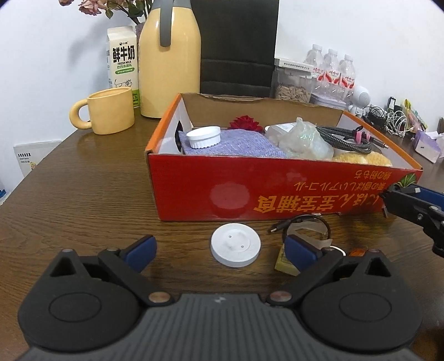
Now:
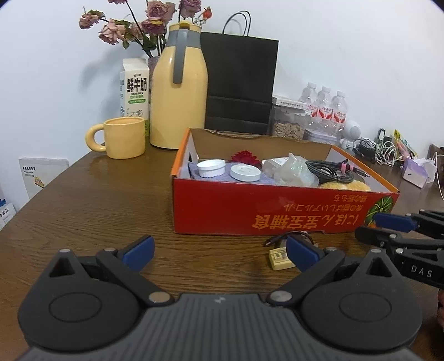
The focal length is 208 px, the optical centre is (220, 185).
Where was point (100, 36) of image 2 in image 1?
[80, 8]
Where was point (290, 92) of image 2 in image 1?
[294, 54]
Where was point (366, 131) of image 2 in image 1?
[376, 98]
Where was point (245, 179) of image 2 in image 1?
[245, 149]
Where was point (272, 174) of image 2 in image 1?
[277, 142]
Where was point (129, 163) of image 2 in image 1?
[115, 138]
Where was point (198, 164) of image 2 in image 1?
[188, 134]
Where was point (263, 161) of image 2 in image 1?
[266, 127]
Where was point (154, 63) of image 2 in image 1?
[141, 29]
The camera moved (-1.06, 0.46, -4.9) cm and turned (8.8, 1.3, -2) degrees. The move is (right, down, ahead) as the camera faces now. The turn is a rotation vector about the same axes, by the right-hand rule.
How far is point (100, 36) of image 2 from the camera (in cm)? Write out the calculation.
Same point in image 1: (80, 8)
Lens distortion: too large to triangulate
Estimated depth: about 36.4 cm
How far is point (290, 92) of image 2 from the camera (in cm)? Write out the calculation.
Same point in image 1: (294, 54)
Lens distortion: too large to triangulate
Estimated depth: about 65.3 cm
